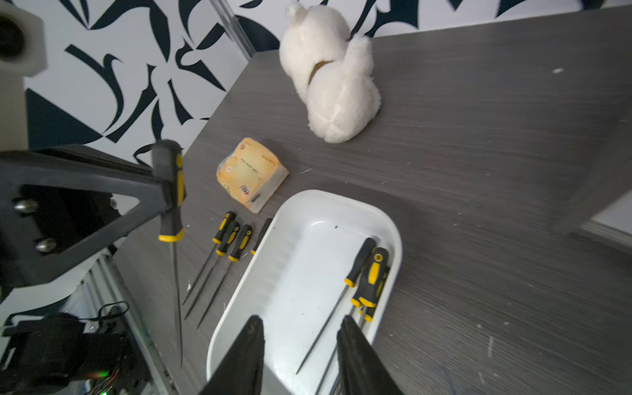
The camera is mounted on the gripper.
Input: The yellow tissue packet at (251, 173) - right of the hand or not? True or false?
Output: false
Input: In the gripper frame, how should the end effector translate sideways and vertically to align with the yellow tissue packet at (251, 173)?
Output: 9.9 cm left, 5.2 cm down
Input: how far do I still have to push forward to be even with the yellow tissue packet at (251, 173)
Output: ~31.6 cm
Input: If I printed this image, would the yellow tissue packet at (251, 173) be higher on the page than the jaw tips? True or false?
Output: true
